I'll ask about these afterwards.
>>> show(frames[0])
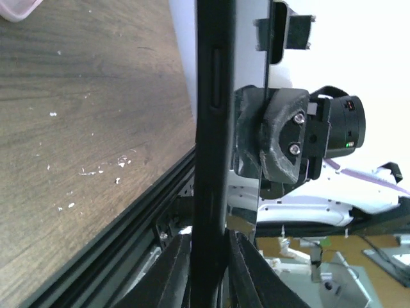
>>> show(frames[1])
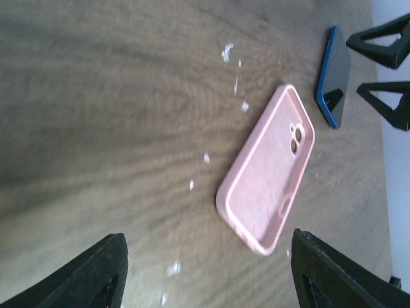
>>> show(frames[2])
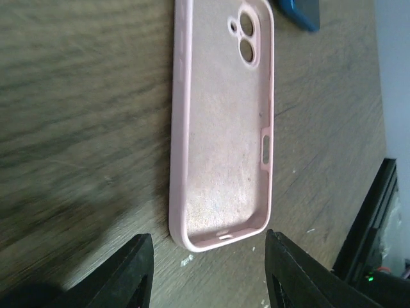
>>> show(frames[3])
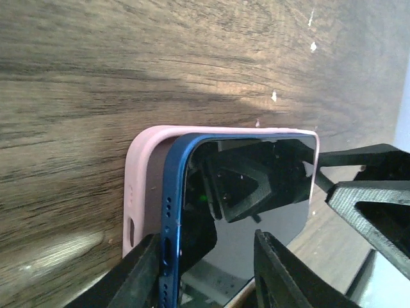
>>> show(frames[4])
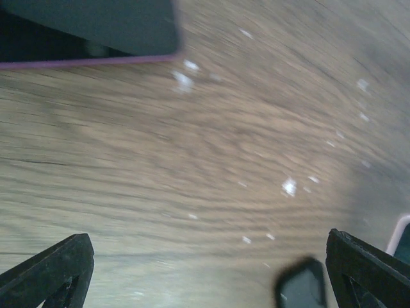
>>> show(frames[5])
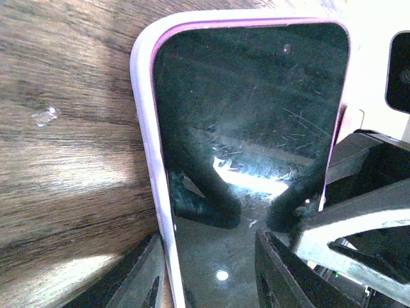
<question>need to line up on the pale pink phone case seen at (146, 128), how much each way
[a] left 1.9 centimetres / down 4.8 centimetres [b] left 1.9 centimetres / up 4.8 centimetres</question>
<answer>b</answer>
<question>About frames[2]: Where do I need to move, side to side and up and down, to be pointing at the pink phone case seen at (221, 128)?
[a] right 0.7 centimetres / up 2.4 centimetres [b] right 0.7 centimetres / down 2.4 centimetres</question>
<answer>a</answer>
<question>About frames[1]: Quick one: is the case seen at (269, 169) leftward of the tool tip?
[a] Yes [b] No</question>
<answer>b</answer>
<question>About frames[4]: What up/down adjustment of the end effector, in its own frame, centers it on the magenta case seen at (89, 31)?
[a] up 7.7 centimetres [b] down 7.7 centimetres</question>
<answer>a</answer>
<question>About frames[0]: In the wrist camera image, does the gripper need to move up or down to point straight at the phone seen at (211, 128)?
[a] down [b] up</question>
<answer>b</answer>
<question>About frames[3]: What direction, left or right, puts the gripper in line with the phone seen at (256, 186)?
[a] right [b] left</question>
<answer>a</answer>
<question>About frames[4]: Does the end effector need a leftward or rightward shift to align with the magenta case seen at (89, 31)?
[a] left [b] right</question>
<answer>a</answer>
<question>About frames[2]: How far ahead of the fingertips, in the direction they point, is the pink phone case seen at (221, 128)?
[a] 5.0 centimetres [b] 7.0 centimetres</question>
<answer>b</answer>
